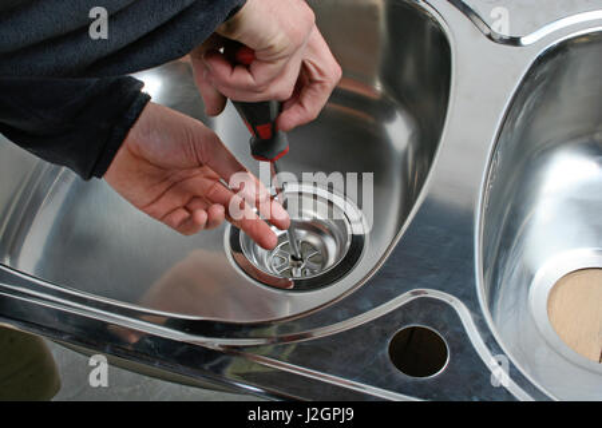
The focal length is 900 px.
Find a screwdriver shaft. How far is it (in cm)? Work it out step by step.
Location: (285, 206)
Edge pixels: (272, 162), (298, 260)
Size in the image = √((298 - 272)² + (260 - 162)²) = 101 px
Physical size ≈ 8.2 cm
Distance = focal length · physical size / size in the image = 900 · 8.2 / 101 = 73.1 cm
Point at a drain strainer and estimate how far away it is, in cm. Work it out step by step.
Location: (313, 238)
Edge pixels: (241, 268), (361, 218)
Size in the image = √((361 - 241)² + (268 - 218)²) = 130 px
Physical size ≈ 10.3 cm
Distance = focal length · physical size / size in the image = 900 · 10.3 / 130 = 71.3 cm
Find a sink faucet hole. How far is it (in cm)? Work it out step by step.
Location: (419, 352)
Edge pixels: (389, 344), (447, 359)
Size in the image = √((447 - 389)² + (359 - 344)²) = 60 px
Physical size ≈ 3.6 cm
Distance = focal length · physical size / size in the image = 900 · 3.6 / 60 = 54.0 cm
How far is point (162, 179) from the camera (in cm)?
68.1
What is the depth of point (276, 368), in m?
0.53
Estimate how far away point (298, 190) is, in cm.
73.7
